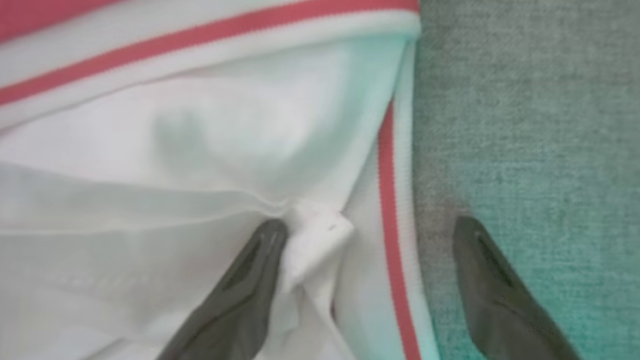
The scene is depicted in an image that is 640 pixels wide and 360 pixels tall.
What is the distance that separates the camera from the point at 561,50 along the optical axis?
0.287ft

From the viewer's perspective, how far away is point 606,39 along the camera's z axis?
8.5 centimetres

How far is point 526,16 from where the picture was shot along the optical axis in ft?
0.291

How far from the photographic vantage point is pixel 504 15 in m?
0.090

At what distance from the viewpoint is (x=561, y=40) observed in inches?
3.43
